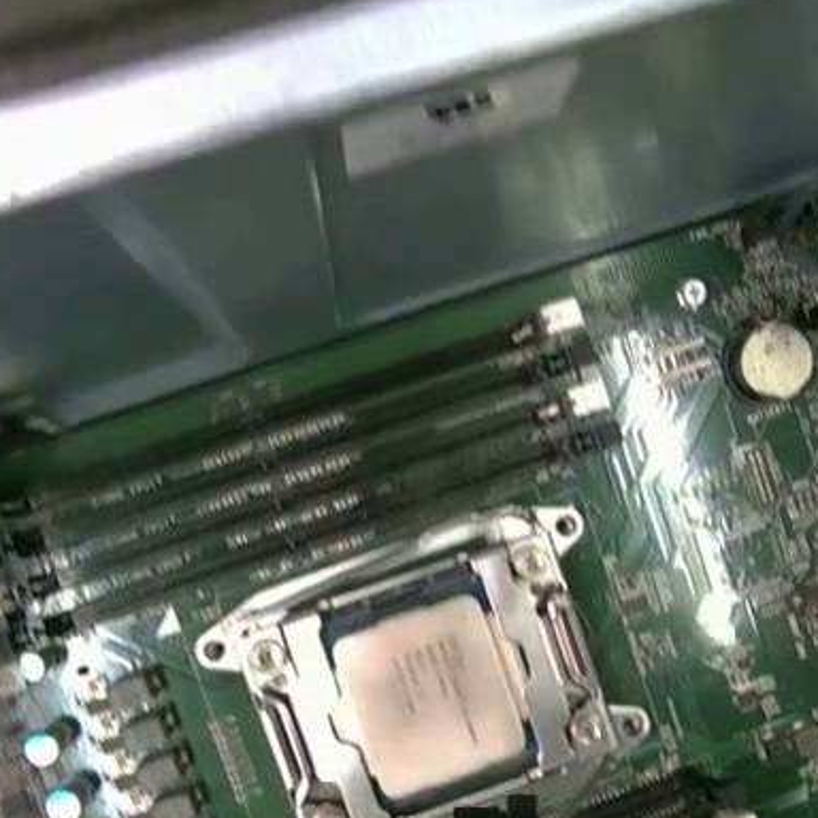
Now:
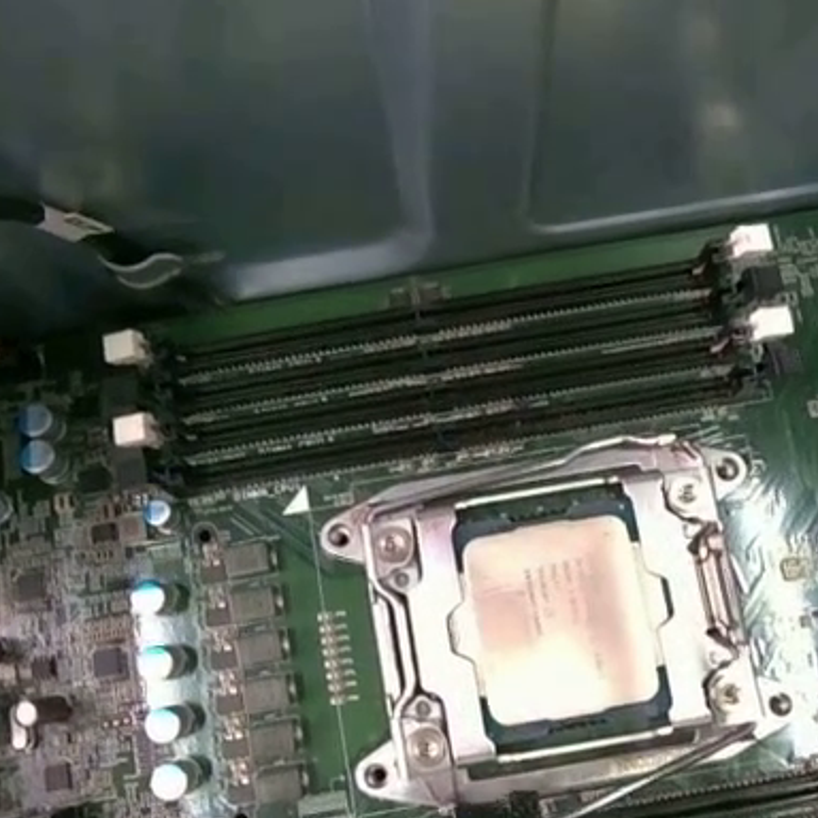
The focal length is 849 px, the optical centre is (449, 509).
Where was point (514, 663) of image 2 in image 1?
[395, 742]
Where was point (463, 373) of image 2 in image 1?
[306, 474]
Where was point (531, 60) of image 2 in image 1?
[314, 253]
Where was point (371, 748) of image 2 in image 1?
out of view
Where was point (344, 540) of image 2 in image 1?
[219, 651]
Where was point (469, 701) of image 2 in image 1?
[360, 781]
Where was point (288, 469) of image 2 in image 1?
[152, 593]
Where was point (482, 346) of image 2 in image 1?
[319, 444]
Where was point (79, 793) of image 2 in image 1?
out of view
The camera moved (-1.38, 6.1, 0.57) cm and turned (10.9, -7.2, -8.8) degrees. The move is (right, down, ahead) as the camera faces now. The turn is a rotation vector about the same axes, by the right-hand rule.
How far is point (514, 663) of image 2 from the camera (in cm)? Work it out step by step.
Match in image 1: (395, 742)
Lens distortion: small
With the camera's turn undone = (395, 742) rotated by (-10.9, 7.2, 8.8) degrees = (451, 922)
Disparity in y = 922 - 663 = 259 px
Pixels from centre = 922 - 509 = 413 px
Depth = (focal length · move down - pixels from centre · move ahead) / disparity = (849 · 6.1 - 413 · 0.57) / 259 = (5178.9 - 235.41) / 259 = 4943.49 / 259 = 19.1 cm
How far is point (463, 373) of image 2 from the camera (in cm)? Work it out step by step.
Match in image 1: (306, 474)
Lens distortion: small
With the camera's turn undone = (306, 474) rotated by (-10.9, 7.2, 8.8) degrees = (408, 622)
Disparity in y = 622 - 373 = 249 px
Pixels from centre = 622 - 509 = 113 px
Depth = (focal length · move down - pixels from centre · move ahead) / disparity = (849 · 6.1 - 113 · 0.57) / 249 = (5178.9 - 64.41) / 249 = 5114.49 / 249 = 20.5 cm
